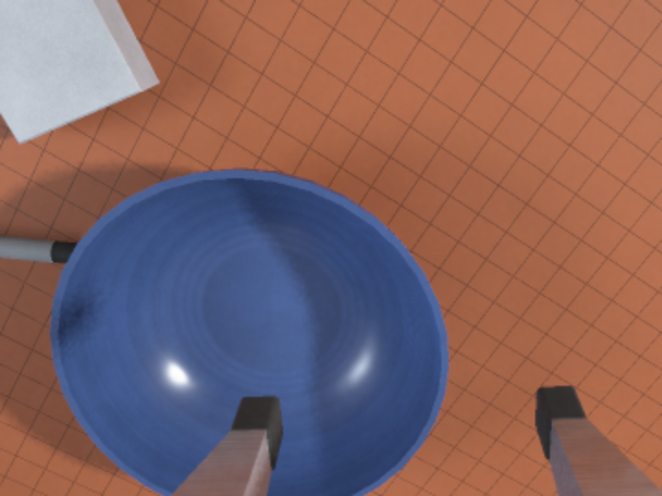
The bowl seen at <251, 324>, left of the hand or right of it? left
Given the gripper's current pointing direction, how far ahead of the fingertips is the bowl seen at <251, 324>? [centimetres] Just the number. 16.8
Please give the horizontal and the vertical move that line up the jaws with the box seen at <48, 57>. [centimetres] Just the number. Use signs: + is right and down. (-12.9, -6.2)
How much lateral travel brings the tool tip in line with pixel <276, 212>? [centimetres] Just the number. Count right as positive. -5.3
